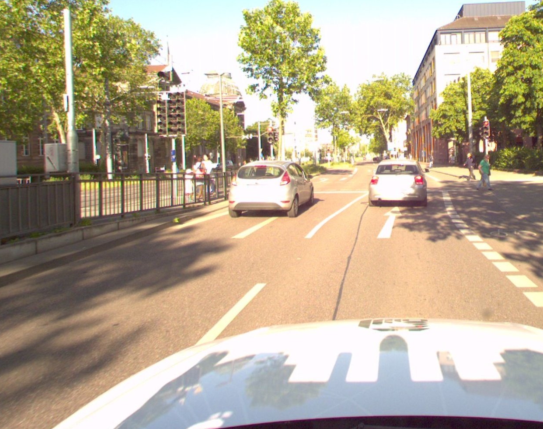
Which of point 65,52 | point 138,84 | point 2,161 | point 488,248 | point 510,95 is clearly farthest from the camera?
point 138,84

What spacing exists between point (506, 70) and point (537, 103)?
3038mm

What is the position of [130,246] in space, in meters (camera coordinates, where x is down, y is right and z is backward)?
(0.50, -2.29, -8.47)

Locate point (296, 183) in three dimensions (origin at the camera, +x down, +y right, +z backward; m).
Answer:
(-0.80, 0.71, -11.13)

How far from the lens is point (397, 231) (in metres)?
8.46

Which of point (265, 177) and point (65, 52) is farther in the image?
point (265, 177)

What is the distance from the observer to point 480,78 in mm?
38365

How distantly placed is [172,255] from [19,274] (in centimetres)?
185

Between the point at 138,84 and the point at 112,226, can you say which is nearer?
the point at 112,226

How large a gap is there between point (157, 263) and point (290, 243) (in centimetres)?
212

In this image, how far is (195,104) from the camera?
78086 millimetres

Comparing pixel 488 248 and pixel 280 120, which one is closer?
pixel 488 248

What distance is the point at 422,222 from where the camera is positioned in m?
9.33

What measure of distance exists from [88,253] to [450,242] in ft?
19.4

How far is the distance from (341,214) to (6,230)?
6.90m

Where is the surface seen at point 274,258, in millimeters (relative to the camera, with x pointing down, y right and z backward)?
(646, 124, -6890)

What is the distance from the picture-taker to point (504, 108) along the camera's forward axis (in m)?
26.2

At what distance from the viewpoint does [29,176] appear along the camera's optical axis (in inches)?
298

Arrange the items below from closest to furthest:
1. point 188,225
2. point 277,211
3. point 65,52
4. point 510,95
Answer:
1. point 65,52
2. point 188,225
3. point 277,211
4. point 510,95

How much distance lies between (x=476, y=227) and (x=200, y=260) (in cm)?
543

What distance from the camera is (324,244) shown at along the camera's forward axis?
7.74 metres

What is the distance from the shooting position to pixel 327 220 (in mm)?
10511

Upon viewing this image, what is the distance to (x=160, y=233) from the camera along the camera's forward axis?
9.74 meters
